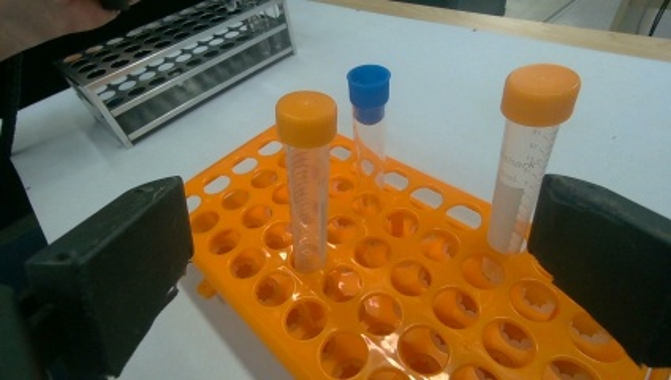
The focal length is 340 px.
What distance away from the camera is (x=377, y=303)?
0.497ft

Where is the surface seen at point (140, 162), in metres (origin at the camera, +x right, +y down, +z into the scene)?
(-0.191, -0.028, 0.337)

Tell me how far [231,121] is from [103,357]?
1.087ft

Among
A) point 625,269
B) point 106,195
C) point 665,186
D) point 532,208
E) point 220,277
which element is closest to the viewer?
point 625,269

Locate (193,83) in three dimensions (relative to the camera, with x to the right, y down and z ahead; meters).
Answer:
(-0.157, -0.121, 0.384)

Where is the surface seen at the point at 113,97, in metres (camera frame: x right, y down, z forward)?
(-0.224, -0.095, 0.345)

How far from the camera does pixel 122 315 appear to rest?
0.203 feet

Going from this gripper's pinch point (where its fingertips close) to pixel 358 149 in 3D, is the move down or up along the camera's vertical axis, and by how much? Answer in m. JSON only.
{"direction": "up", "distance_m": 0.027}

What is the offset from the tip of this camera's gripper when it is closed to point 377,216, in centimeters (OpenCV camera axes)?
(1.4, 0.5, 7.0)

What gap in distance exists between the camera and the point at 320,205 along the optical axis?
0.457 feet

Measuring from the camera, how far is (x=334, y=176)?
0.686 ft

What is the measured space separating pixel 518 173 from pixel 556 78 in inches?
1.37

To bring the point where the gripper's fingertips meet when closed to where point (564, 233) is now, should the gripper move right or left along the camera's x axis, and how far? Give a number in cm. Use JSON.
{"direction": "right", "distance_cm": 4.2}

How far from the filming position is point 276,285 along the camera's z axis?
16.6 centimetres

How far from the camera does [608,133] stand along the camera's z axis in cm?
26.8

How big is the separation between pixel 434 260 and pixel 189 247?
11.5 centimetres

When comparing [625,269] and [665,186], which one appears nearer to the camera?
[625,269]

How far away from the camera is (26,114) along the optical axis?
0.45 metres

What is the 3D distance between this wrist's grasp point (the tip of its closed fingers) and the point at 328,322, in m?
0.06

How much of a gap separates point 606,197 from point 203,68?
0.40 metres

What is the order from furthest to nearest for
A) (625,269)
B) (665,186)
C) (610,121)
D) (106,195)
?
(106,195) > (610,121) > (665,186) > (625,269)

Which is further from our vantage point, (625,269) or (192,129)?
(192,129)

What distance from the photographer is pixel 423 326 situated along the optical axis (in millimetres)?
139

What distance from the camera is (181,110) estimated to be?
382 mm

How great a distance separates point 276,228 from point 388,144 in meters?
0.15

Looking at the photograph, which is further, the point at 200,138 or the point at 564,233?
the point at 200,138

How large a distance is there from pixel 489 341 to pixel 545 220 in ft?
0.25
